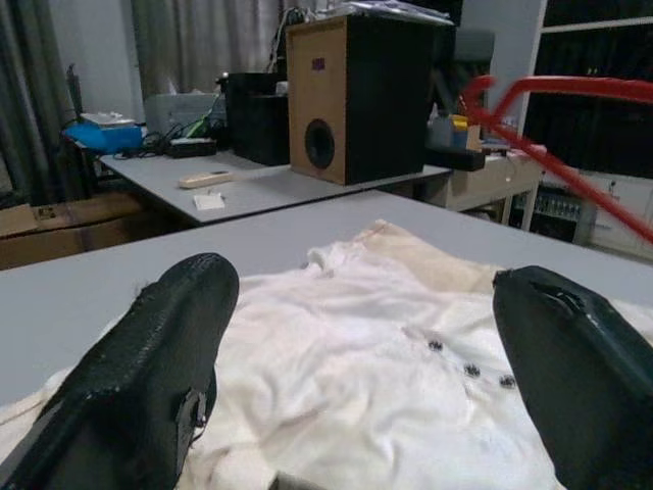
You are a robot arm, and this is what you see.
Measured from the camera, the farther of the surface at (446, 309) and the surface at (548, 345) is the surface at (446, 309).
Seen from the camera, the surface at (512, 310) lies at a depth of 93mm.
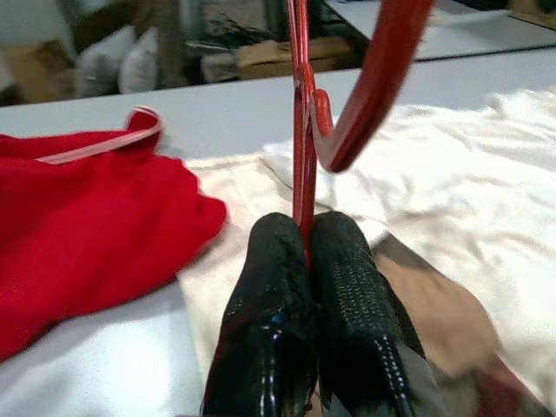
Measured from the camera, the farther of the surface at (548, 130) and the surface at (113, 368) is the surface at (548, 130).
Seen from the camera, the surface at (152, 242) lies at a depth of 253mm.
